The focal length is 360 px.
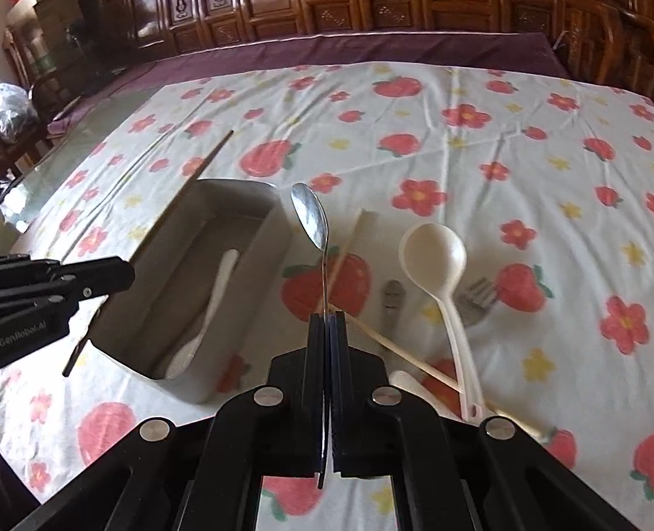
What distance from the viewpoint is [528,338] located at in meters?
0.251

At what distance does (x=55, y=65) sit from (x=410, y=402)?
211.0 centimetres

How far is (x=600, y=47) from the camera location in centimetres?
49.8

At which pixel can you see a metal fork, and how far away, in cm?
[478,298], 28.3 cm

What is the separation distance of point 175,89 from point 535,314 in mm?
834

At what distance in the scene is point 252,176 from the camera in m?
0.442

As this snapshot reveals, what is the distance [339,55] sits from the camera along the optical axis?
93.1 centimetres

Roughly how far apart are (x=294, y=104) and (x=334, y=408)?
21.61 inches

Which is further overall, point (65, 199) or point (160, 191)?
point (65, 199)

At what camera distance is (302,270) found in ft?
1.102

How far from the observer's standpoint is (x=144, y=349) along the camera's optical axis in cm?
30.9

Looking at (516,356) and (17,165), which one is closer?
(516,356)

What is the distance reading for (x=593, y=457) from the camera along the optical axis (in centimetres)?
18.0

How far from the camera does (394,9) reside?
3.258 ft

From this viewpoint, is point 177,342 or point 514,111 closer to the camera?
point 177,342

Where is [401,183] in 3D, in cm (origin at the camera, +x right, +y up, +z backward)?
(8.1, 8.9, -38.3)

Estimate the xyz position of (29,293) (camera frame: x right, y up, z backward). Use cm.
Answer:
(-13.8, -1.7, -12.7)

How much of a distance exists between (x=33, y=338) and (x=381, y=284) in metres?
0.260

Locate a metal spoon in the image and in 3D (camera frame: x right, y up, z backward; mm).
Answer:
(311, 212), at (-7, 23, -161)

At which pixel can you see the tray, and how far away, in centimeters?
(263, 251), 31.0 centimeters

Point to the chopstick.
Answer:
(202, 168)
